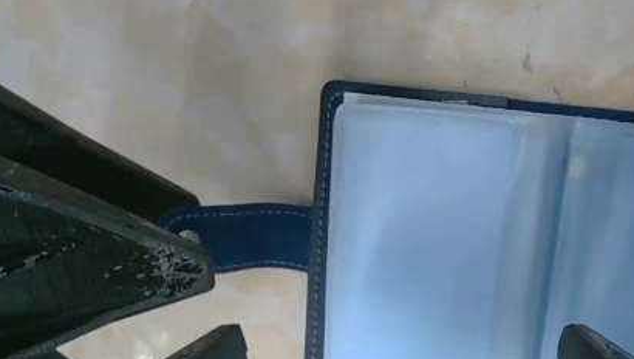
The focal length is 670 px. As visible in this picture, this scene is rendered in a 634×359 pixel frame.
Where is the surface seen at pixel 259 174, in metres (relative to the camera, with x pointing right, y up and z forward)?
(-0.018, 0.001, 0.226)

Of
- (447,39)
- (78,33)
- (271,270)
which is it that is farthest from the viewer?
(78,33)

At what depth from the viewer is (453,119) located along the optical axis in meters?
0.176

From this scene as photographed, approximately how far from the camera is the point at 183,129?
0.799ft

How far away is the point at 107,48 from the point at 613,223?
0.190 meters

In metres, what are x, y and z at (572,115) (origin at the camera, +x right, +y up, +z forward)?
(0.066, 0.017, 0.167)

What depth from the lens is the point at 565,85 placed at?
0.168 metres

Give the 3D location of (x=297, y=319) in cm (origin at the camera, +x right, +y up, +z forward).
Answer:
(-0.6, -4.7, 22.2)

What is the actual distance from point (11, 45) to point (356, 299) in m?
0.185

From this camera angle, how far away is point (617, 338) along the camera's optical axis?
0.508ft

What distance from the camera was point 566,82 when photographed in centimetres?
16.7

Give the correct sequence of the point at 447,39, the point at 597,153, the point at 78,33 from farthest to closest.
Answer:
the point at 78,33 > the point at 447,39 > the point at 597,153

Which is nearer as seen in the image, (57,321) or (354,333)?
(57,321)

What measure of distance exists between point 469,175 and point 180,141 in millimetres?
113

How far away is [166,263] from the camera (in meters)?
0.178

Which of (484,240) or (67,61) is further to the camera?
(67,61)

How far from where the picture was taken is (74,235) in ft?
0.547

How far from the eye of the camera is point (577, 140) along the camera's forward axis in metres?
0.160

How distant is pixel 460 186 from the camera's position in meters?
0.176

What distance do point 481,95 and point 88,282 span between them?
0.111 m

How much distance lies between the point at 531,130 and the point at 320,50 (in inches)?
2.88

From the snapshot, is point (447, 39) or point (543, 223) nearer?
point (543, 223)

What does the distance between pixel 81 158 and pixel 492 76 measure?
107 millimetres
